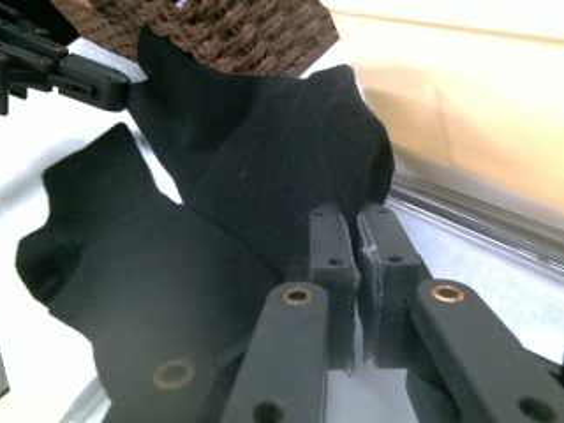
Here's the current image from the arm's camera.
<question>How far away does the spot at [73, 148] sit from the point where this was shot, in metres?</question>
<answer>0.325 m.</answer>
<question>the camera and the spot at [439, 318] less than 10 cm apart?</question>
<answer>yes</answer>
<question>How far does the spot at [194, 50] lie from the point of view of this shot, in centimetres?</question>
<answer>The camera is 21.4 cm from the spot at [194, 50].</answer>
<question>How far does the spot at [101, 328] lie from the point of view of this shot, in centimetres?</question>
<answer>The camera is 17.8 cm from the spot at [101, 328].</answer>
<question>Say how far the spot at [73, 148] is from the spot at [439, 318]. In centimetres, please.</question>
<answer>~33.5 cm</answer>
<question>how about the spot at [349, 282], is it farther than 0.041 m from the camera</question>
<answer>yes</answer>
